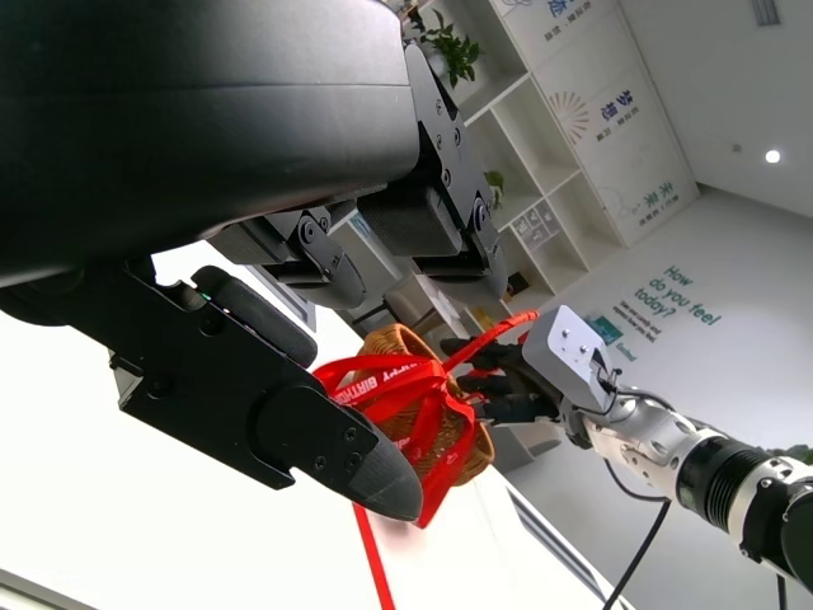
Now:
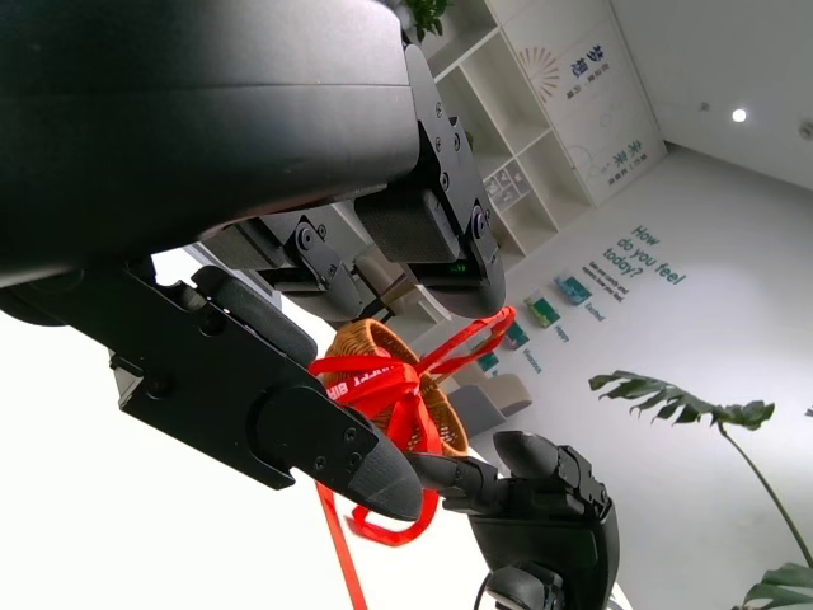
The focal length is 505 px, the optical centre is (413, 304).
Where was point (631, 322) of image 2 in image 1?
[665, 362]
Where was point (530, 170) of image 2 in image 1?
[560, 210]
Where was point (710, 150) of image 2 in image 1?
[744, 191]
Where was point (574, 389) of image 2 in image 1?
hidden
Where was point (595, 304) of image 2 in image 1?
[626, 344]
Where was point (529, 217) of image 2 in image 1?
[558, 257]
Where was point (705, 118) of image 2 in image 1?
[738, 160]
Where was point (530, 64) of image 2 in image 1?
[560, 107]
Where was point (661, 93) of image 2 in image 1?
[691, 135]
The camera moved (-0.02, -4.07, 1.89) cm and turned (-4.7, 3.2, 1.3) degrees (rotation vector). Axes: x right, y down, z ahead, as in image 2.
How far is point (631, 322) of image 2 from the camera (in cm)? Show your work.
Same point in image 1: (665, 362)
Lens distortion: small
Without the rotation = (665, 362) rotated by (4.7, -3.2, -1.3) degrees = (630, 314)
Shift in y = 314 - 322 = -8 px, too small to triangulate
Estimated depth ≈ 323.4 cm
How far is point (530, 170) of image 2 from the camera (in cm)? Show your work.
Same point in image 1: (560, 210)
Lens distortion: small
Without the rotation = (560, 210) rotated by (4.7, -3.2, -1.3) degrees = (530, 165)
Shift in y = 165 - 170 = -5 px, too small to triangulate
Estimated depth ≈ 404.4 cm
